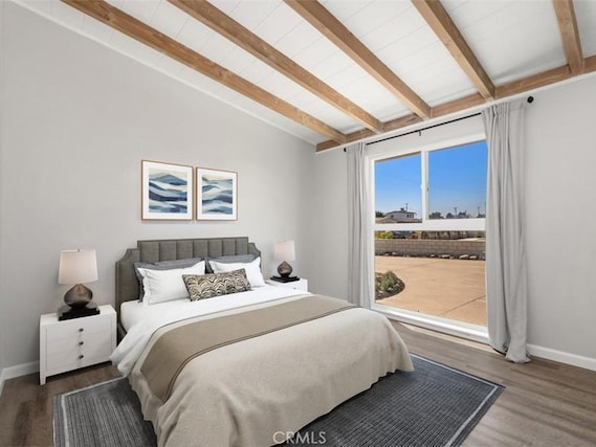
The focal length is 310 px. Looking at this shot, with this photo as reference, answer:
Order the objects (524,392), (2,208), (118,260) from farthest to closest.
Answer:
(118,260), (2,208), (524,392)

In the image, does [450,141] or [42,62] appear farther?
[450,141]

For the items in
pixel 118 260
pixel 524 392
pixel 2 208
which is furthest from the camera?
pixel 118 260

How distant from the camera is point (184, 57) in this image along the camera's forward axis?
3.13 m

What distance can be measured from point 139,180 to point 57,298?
1385mm

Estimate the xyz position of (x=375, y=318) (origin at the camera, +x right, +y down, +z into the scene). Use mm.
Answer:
(642, 784, 2492)

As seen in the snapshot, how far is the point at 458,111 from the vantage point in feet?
11.0

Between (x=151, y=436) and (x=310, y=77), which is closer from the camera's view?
(x=151, y=436)

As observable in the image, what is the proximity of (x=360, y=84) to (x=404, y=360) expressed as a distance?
2.81 meters

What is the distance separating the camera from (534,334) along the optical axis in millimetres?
2841

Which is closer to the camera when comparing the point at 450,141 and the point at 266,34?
the point at 266,34

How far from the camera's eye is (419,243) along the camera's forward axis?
3976mm

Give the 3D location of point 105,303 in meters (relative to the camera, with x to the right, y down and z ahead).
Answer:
(-1.98, 0.82, 3.23)

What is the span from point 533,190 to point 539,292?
3.21 ft

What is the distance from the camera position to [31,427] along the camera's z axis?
6.60 feet

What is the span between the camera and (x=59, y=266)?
298 cm

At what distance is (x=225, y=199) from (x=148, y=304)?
64.6 inches

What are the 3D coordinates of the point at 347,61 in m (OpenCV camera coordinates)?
(0.49, -1.61, 3.01)

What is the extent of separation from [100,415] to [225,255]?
2.12 meters

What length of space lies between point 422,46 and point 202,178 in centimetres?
280

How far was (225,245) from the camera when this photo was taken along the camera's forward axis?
159 inches

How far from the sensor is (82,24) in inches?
120

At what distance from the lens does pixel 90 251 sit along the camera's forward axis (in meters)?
2.86
